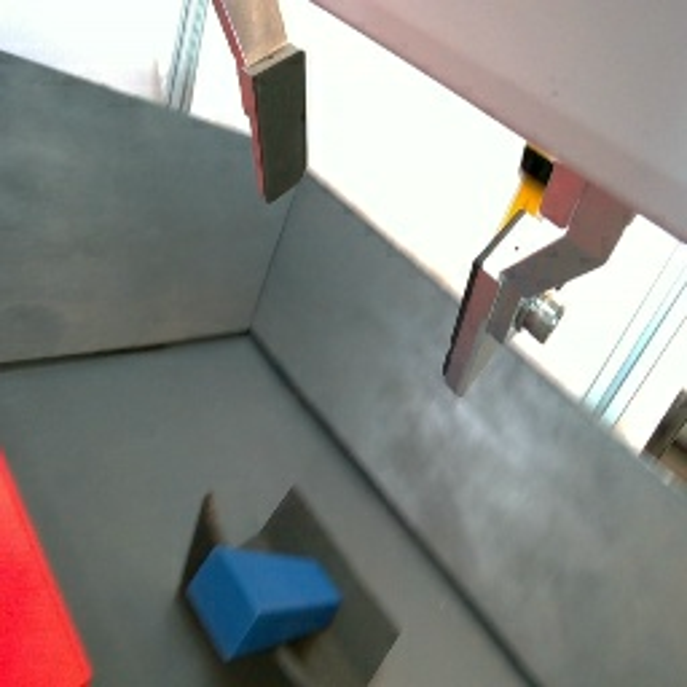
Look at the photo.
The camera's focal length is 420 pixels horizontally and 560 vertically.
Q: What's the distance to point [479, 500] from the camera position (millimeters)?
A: 433 mm
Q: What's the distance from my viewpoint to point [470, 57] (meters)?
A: 0.076 m
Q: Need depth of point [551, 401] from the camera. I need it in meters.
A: 0.461 m
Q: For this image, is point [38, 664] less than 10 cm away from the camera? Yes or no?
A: No
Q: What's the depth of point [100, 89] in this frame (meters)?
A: 0.426 m
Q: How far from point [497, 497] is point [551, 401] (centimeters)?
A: 10.5 cm
